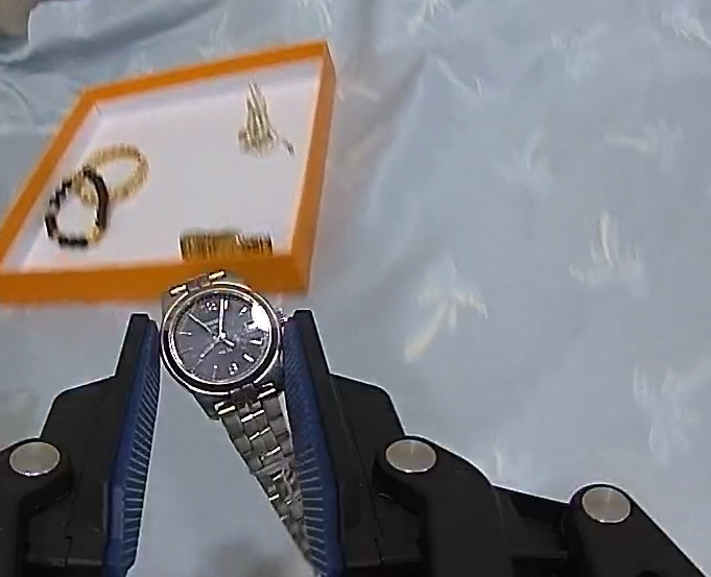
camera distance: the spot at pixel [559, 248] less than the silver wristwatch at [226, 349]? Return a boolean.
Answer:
false
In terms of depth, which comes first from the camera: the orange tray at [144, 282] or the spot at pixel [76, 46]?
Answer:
the orange tray at [144, 282]
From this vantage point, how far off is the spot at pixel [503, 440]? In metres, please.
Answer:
approx. 0.256m
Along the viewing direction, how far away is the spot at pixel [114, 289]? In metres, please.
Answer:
approx. 0.342m
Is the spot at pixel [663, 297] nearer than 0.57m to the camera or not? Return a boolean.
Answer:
true
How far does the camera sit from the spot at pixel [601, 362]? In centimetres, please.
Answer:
approx. 26.8cm
